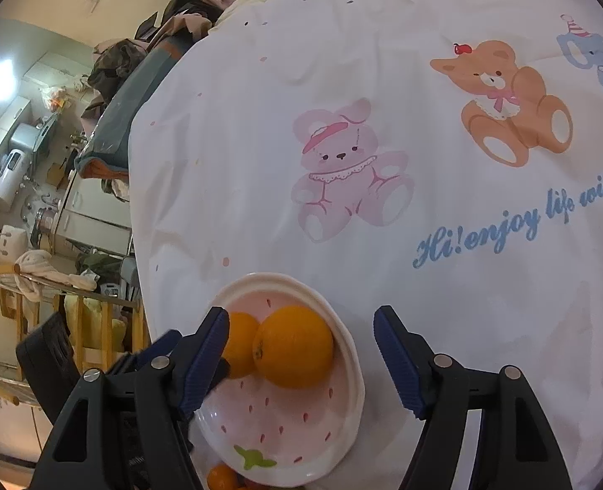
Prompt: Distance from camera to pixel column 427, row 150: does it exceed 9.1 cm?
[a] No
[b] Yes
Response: b

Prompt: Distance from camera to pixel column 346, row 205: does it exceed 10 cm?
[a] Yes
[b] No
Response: a

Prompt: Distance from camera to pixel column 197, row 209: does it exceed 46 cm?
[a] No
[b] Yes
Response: a

